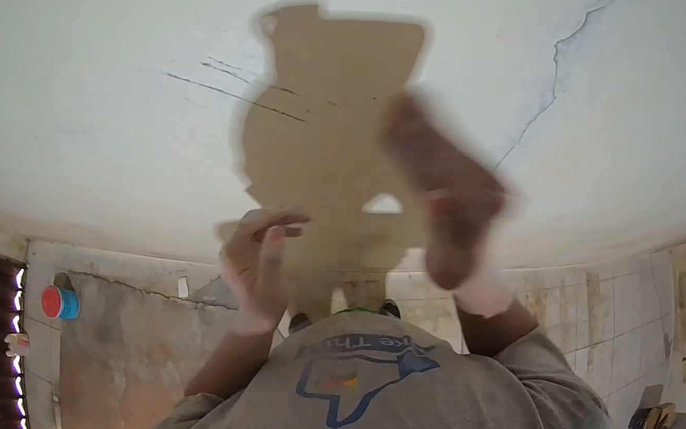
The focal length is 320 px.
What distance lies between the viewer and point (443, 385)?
0.251 meters

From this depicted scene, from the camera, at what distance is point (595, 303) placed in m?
1.419

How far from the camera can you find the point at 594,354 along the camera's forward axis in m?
1.340

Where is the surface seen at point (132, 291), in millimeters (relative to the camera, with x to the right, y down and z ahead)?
(-1043, 399, 1315)

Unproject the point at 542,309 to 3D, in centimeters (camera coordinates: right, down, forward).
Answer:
(107.4, 51.4, 141.7)

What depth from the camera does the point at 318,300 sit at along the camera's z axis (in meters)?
1.407

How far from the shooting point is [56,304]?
107.7 centimetres

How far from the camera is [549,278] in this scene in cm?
147.2

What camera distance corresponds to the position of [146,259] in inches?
55.56

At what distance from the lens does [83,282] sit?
1308 millimetres

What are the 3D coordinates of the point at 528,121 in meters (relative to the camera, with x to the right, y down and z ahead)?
(0.204, -0.097, 0.296)

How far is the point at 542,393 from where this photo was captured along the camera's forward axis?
207 mm
